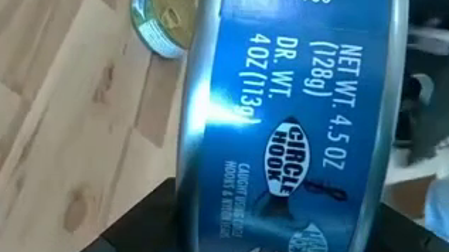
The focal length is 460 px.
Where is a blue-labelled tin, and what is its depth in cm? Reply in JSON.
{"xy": [296, 63], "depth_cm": 7.5}
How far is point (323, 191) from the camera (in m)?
0.08
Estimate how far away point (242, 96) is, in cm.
7.7
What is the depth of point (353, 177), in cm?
7.5
